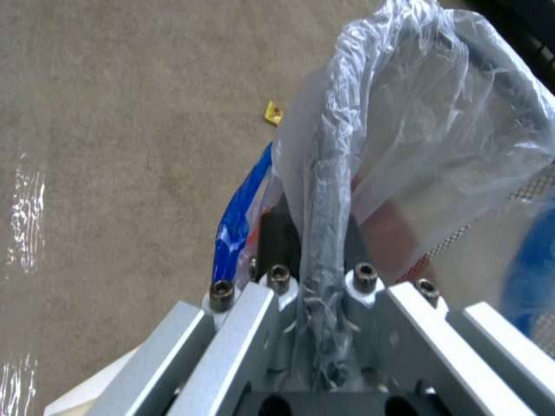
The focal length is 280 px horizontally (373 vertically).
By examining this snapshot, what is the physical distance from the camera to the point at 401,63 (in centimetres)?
16.1

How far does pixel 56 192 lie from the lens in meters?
0.464

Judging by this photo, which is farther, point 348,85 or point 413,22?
point 413,22

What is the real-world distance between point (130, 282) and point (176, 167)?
0.648ft

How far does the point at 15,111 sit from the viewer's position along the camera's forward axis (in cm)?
49.4

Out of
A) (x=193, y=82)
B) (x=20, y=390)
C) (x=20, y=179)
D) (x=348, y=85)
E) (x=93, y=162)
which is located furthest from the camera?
(x=193, y=82)

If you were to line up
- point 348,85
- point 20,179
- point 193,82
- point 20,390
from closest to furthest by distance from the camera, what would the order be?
point 348,85 → point 20,390 → point 20,179 → point 193,82

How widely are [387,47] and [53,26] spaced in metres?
0.744

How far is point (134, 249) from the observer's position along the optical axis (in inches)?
18.69

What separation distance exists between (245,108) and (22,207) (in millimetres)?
475

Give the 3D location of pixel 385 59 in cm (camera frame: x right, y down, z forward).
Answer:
(5.7, -5.9, 15.0)

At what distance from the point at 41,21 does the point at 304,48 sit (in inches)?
28.43

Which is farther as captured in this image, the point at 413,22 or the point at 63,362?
the point at 63,362

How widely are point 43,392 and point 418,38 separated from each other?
1.628 ft

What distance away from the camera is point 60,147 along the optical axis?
1.637 ft

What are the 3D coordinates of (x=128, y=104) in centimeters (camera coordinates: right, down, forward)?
(-31.8, -16.4, 59.4)

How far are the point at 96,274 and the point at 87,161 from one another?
6.69 inches

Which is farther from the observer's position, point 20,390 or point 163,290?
point 163,290

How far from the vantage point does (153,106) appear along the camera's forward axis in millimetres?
619

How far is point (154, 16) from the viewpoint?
744 millimetres

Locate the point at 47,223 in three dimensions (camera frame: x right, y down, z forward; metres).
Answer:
(-0.364, 0.020, 0.438)

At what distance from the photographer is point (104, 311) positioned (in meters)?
0.420

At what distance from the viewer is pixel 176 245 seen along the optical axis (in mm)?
506
